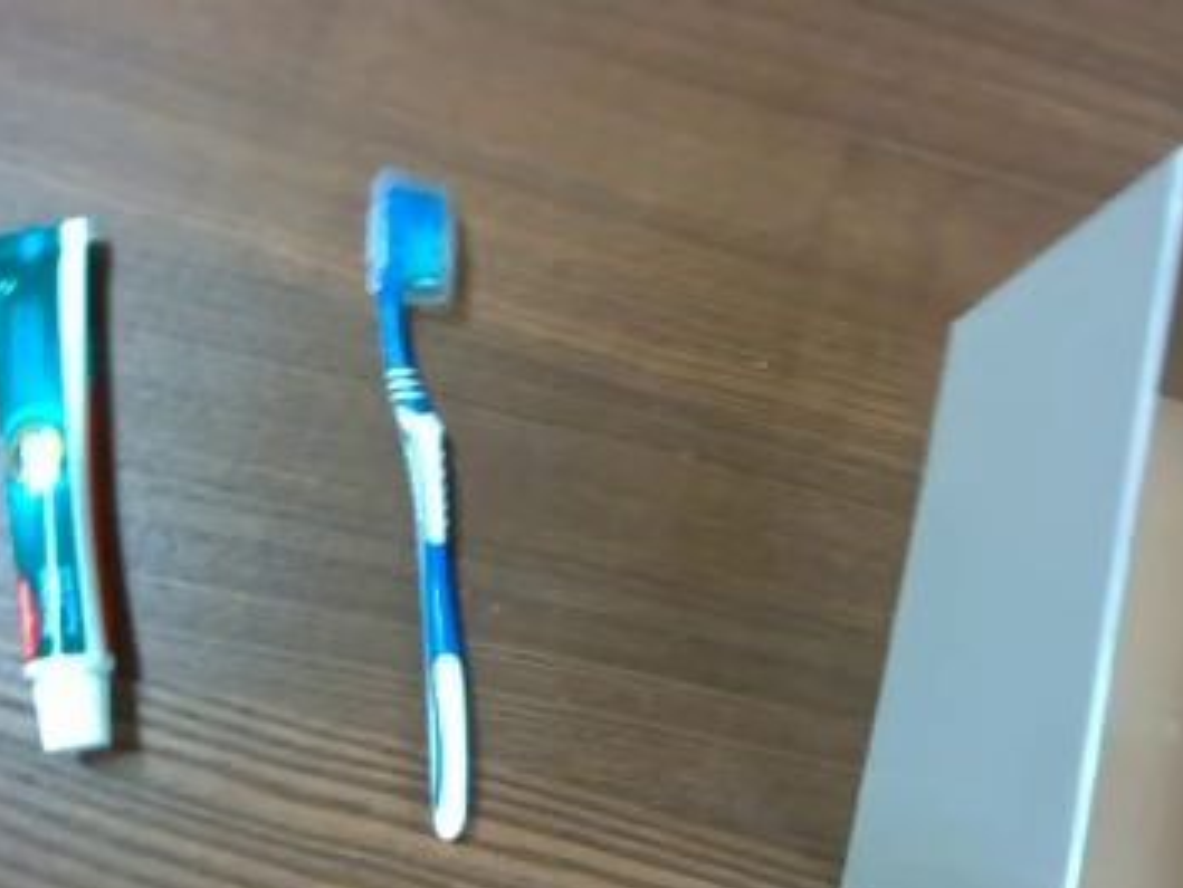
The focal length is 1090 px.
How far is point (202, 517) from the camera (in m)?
0.30
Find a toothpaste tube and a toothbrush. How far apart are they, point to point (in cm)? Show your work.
Toothpaste tube: pixel (35, 263), depth ≈ 29.4 cm
Toothbrush: pixel (407, 216), depth ≈ 31.0 cm
Gap in the image plane ≈ 10.1 cm
Depth gap = 31.0 − 29.4 = 1.6 cm
Straight-line distance = √(gap in the image plane² + depth gap²) = √(10.1² + 1.6²) = 10.2 cm
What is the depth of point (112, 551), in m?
0.29
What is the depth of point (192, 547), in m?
0.30
